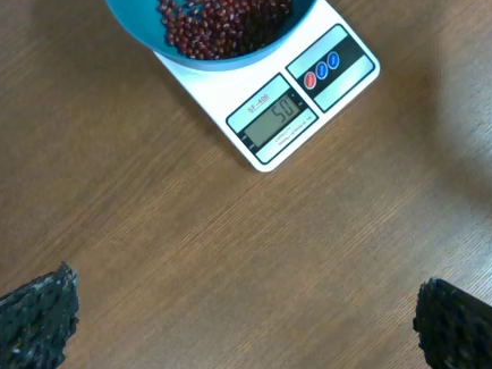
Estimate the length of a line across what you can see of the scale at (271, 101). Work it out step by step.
Real span ~ 15.3 cm
Edges: (210, 116), (333, 9)
Span in pixels = sqrt((333 - 210)**2 + (116 - 9)**2) = 163 px
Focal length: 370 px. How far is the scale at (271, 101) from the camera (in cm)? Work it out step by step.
Depth = focal length * real span / span in pixels = 370 * 15.3 / 163 = 34.7 cm
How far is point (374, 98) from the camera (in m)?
0.355
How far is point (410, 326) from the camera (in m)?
0.330
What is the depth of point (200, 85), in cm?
33.5
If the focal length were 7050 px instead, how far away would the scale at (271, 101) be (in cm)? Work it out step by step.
Depth = focal length * real span / span in pixels = 7050 * 15.3 / 163 = 661.7 cm
